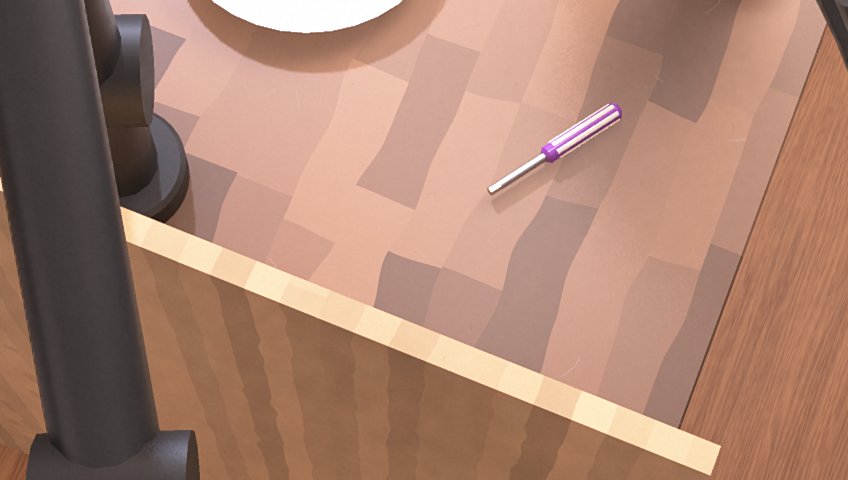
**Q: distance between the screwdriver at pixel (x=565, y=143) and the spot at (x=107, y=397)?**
About 0.57 m.

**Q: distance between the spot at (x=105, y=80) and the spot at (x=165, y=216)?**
About 0.21 m.

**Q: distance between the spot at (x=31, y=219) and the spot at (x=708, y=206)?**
About 0.65 m.

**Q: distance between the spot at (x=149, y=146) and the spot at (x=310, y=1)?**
About 0.22 m.

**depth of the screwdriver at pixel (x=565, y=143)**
About 1.37 m.

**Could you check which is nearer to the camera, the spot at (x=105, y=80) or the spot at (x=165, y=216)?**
The spot at (x=105, y=80).

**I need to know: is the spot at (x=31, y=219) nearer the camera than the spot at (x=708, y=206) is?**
Yes.

